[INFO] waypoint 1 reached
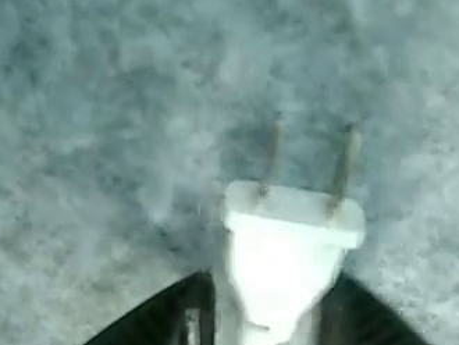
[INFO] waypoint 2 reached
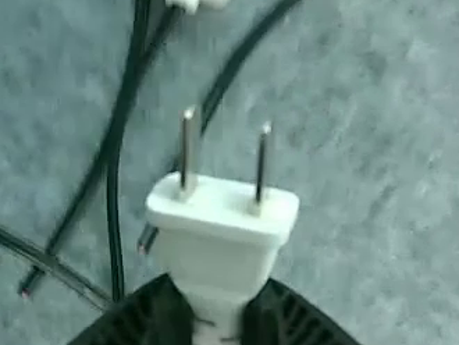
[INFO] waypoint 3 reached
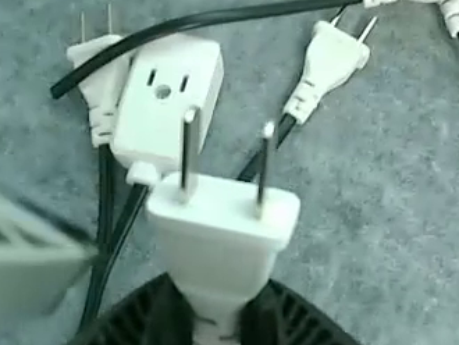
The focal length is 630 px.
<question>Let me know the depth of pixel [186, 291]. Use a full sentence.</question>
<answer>Seen from the camera, pixel [186, 291] lies at a depth of 4.3 inches.</answer>
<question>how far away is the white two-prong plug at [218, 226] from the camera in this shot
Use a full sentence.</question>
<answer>From the viewpoint of this photo, the white two-prong plug at [218, 226] is 3.6 inches away.</answer>
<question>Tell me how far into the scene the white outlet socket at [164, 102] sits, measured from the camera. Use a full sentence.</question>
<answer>The white outlet socket at [164, 102] is at a depth of 8.6 inches.</answer>
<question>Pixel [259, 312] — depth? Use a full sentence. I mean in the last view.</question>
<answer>The z-distance from the camera to pixel [259, 312] is 4.5 inches.</answer>
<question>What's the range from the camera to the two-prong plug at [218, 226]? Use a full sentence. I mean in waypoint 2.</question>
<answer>Relative to the camera, the two-prong plug at [218, 226] sits at a depth of 3.7 inches.</answer>
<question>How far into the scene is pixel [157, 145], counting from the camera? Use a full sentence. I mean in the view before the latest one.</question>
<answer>Relative to the camera, pixel [157, 145] sits at a depth of 8.9 inches.</answer>
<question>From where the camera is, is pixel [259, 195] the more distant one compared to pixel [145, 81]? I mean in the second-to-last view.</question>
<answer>no</answer>
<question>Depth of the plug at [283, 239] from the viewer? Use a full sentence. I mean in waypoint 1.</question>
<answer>The plug at [283, 239] lies at roughly 3.7 inches from the camera.</answer>
